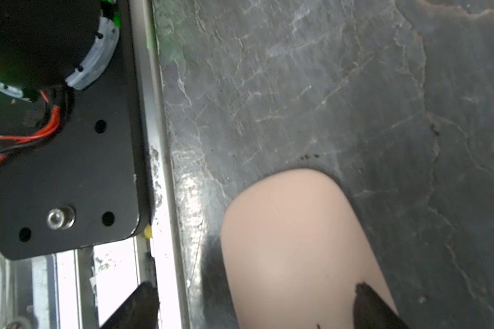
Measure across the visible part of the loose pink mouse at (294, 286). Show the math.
Real size ≈ 5.7 cm
Edge pixels: (234, 304), (377, 262)
Apparent size = √((377 - 234)² + (304 - 262)²) = 149 px
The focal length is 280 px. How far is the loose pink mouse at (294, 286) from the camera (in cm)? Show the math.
Distance from the camera = focal length · real size / apparent size = 280 · 5.7 / 149 = 10.7 cm
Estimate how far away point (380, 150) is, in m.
0.130
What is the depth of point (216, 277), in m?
0.129
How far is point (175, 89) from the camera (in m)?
0.144
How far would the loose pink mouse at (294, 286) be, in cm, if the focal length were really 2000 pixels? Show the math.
Distance from the camera = focal length · real size / apparent size = 2000 · 5.7 / 149 = 76.5 cm
